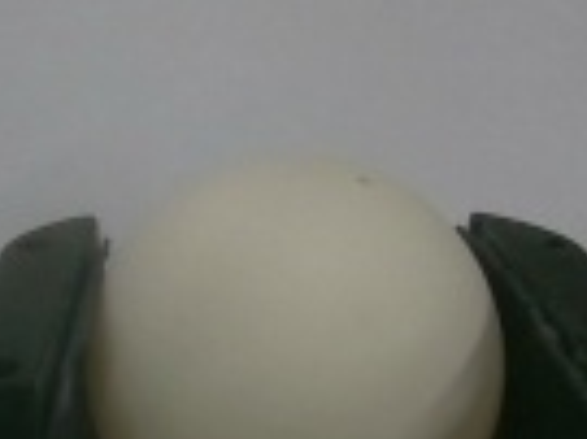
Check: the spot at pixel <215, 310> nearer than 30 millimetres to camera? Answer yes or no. No
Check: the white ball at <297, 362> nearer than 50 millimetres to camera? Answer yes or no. No
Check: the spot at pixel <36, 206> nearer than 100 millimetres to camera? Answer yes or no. No
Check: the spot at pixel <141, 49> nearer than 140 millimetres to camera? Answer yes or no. No
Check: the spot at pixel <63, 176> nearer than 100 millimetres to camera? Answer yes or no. No
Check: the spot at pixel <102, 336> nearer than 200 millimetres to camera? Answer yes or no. Yes
